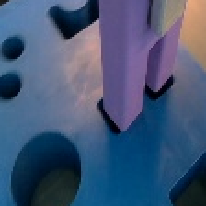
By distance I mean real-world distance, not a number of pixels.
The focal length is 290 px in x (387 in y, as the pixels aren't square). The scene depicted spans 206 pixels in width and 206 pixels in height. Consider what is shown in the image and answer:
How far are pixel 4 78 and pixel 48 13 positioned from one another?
54 millimetres

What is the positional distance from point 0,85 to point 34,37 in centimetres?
3.6

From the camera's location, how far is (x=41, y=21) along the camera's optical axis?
23.2cm

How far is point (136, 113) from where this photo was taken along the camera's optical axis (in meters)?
0.191

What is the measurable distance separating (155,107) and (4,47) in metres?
0.121

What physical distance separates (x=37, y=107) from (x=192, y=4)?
0.628ft

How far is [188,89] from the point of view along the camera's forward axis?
0.203 meters

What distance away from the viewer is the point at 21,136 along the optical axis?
0.638ft

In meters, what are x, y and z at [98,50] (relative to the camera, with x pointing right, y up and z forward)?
(-0.003, 0.030, 0.219)

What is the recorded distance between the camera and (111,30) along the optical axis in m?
0.138

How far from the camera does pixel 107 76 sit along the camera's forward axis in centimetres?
16.9

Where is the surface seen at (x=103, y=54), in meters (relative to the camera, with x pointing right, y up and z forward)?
(0.001, 0.020, 0.159)

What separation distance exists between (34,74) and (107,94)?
6.3 centimetres

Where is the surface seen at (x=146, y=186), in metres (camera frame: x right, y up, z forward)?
(0.026, -0.038, 0.178)

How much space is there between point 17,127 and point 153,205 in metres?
0.095

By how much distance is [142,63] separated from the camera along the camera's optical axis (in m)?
0.159

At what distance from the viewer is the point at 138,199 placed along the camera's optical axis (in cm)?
17.6

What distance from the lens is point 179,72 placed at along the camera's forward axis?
209 millimetres
